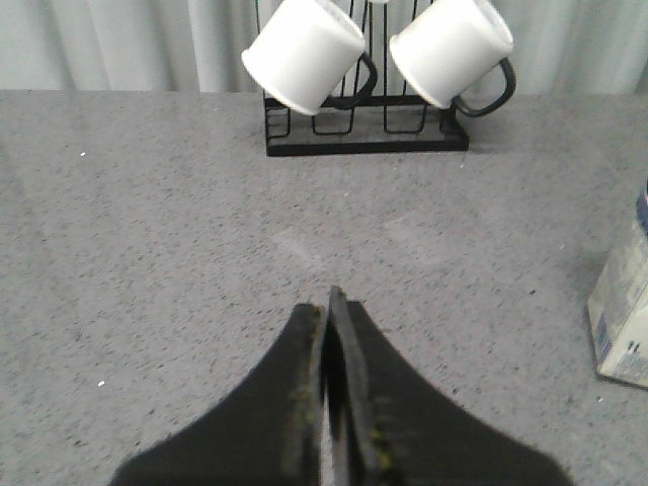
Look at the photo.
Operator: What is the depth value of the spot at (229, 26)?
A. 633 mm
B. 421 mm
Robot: A
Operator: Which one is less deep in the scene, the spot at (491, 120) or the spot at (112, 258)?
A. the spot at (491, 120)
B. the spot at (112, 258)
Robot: B
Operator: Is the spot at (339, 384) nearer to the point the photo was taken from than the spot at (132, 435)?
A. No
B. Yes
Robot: B
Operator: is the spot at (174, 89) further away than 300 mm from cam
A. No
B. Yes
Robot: B
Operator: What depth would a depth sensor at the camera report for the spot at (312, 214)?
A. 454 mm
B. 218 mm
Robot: A
